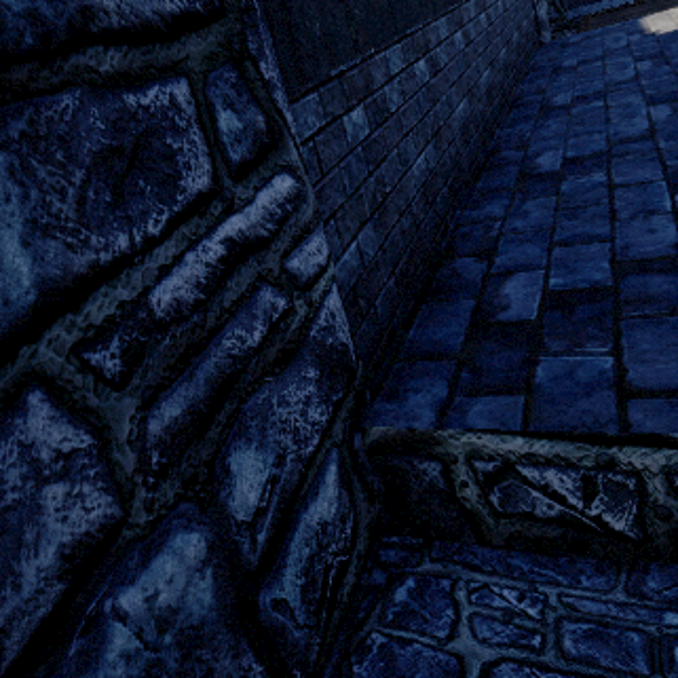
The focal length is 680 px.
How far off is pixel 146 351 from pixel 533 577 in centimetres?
158

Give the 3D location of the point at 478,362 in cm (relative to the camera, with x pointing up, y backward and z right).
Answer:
(-7, -277, 50)

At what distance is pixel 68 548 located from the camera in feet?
3.84

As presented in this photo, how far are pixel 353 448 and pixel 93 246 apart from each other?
4.57 feet

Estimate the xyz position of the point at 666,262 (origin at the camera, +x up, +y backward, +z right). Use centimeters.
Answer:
(35, -317, 134)

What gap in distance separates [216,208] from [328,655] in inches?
53.9

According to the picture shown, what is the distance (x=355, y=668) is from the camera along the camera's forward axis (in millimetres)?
2226

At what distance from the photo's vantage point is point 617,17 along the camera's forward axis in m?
14.6

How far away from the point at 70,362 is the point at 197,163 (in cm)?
66

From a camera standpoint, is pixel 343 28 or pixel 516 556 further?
pixel 343 28

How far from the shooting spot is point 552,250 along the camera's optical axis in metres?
3.54

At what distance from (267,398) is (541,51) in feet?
31.5

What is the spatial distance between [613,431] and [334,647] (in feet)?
3.44

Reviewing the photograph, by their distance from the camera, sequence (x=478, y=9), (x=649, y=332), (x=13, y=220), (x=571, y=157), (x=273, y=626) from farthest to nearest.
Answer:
(x=478, y=9) > (x=571, y=157) > (x=649, y=332) > (x=273, y=626) > (x=13, y=220)

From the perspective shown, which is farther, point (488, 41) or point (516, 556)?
point (488, 41)

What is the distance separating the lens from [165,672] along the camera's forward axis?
142 cm

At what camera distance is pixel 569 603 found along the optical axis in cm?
230

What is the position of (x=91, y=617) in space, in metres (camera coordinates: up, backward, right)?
(-0.50, -1.22, -0.45)

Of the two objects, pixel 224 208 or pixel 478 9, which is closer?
pixel 224 208

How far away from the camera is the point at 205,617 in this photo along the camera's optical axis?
1.56 m

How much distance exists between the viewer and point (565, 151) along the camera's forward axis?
507cm

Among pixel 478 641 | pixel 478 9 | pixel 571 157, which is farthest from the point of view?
pixel 478 9

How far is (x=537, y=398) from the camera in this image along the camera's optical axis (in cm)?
245
